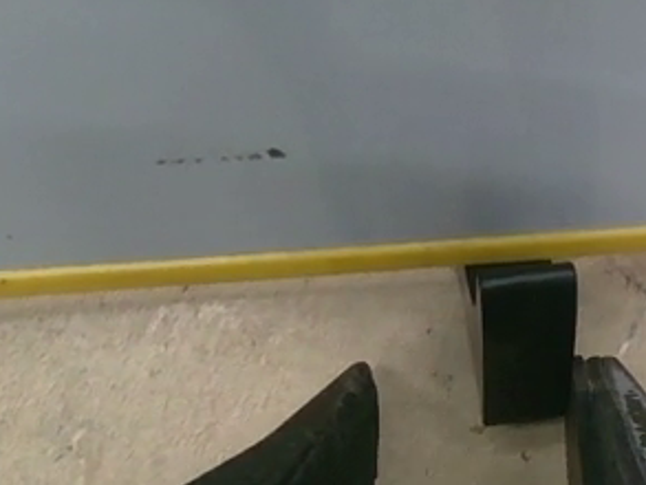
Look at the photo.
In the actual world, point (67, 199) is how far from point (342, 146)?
roughly 3.7 centimeters
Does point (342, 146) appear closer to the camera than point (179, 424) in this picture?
yes
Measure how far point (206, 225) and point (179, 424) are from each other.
roughly 4.5 centimeters
